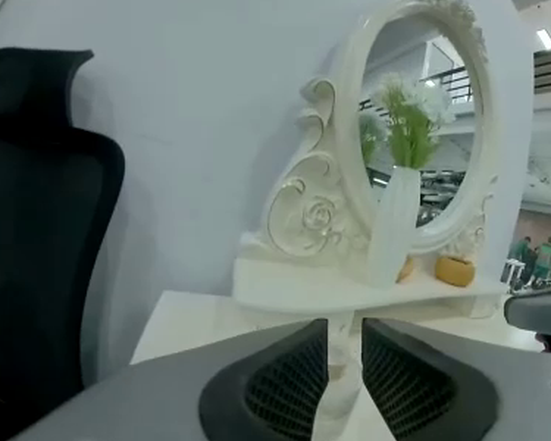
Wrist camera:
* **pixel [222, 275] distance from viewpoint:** 18 inches
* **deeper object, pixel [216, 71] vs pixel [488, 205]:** Pixel [488, 205]
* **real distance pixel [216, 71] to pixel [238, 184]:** 9 inches
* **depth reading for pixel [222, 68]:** 15 inches
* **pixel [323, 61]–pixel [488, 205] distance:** 24 inches
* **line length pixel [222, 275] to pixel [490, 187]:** 30 inches
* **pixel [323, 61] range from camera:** 16 inches
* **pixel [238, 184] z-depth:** 17 inches
